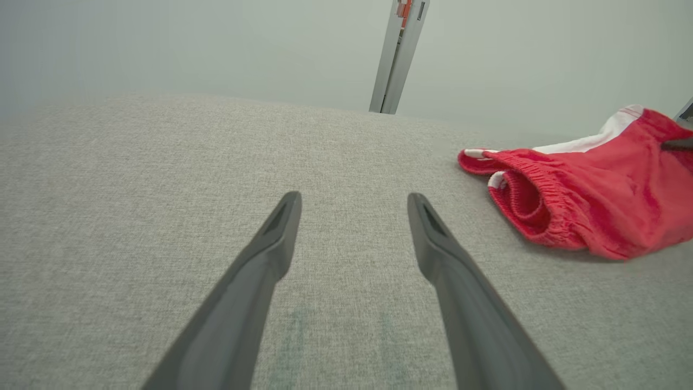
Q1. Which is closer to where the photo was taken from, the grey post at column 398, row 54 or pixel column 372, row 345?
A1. pixel column 372, row 345

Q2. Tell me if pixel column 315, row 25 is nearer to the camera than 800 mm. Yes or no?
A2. Yes

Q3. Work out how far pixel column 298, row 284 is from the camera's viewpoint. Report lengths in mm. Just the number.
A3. 160

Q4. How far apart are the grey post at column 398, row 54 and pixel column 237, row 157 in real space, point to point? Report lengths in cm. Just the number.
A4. 53.6

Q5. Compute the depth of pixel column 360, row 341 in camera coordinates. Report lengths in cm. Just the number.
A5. 14.2

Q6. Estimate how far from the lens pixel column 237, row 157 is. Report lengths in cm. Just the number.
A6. 24.1

